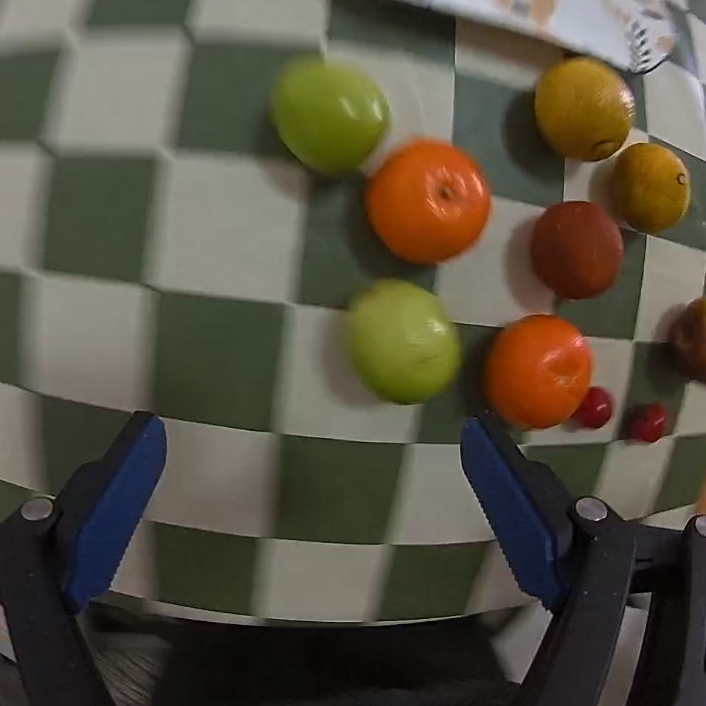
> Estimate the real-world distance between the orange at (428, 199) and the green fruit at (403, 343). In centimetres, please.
Around 6.6 centimetres.
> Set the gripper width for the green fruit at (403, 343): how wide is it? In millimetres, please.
Around 50 millimetres.
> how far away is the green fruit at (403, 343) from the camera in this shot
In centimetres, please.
Around 20.3 centimetres.
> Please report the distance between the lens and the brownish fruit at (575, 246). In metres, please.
Around 0.211 metres.
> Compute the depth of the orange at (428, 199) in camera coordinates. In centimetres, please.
Around 19.6 centimetres.
